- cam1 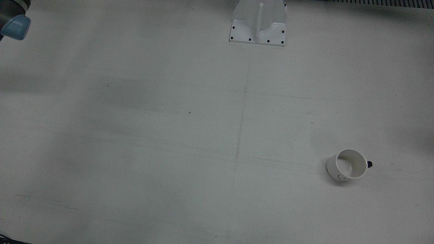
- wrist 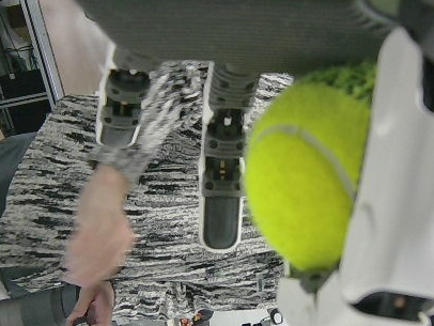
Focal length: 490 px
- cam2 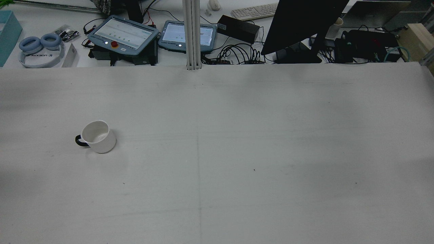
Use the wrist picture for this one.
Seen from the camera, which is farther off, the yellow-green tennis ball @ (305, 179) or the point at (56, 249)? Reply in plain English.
I think the point at (56, 249).
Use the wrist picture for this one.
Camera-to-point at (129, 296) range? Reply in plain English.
Close to 40.6 inches.
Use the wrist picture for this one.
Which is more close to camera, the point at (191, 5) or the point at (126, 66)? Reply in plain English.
The point at (191, 5) is nearer the lens.
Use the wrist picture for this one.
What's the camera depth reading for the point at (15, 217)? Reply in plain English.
Approximately 40.9 inches.
